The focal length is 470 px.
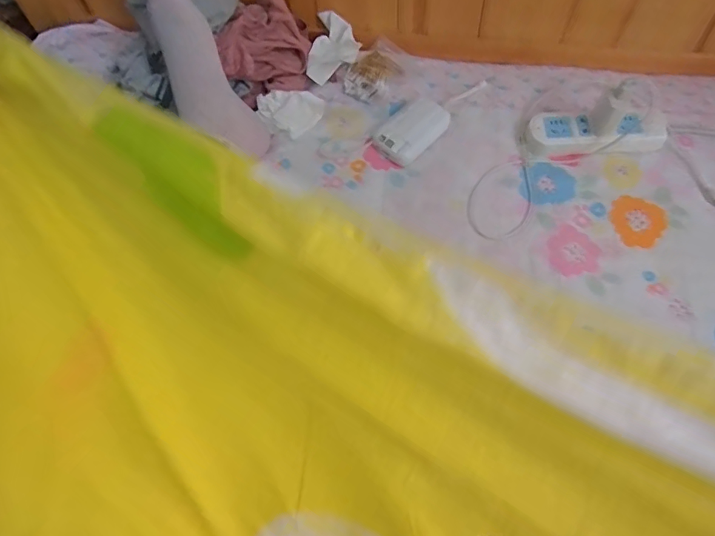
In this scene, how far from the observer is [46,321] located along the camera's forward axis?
300mm

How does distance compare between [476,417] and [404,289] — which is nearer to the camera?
[404,289]

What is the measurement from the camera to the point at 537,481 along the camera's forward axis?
0.244m

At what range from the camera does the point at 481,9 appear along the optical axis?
0.651 metres

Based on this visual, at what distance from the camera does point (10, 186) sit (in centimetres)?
29.3

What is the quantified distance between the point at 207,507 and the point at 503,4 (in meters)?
0.690

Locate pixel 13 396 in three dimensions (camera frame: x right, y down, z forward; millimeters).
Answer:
(-203, 76, 292)

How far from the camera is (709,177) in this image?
0.561 m

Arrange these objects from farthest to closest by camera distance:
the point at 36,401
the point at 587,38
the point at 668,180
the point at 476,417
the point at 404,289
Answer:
the point at 587,38, the point at 668,180, the point at 36,401, the point at 476,417, the point at 404,289

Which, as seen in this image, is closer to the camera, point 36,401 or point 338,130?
point 36,401

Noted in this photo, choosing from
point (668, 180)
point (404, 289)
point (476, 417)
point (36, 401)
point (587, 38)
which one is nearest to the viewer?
point (404, 289)

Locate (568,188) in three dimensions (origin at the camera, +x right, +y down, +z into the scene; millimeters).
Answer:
(265, -100, 571)

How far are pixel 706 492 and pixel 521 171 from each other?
448 millimetres

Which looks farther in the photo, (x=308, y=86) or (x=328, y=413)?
(x=308, y=86)

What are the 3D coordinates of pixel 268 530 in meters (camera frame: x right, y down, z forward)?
(-0.058, 0.173, 0.314)

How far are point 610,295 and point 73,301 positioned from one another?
0.506 metres

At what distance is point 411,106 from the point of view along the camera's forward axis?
24.43 inches

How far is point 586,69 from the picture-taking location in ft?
2.144

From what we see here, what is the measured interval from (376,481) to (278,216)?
0.171 metres

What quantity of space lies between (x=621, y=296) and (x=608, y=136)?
0.661 feet

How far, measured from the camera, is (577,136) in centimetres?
58.4

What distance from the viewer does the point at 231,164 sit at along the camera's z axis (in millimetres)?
251

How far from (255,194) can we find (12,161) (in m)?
0.161
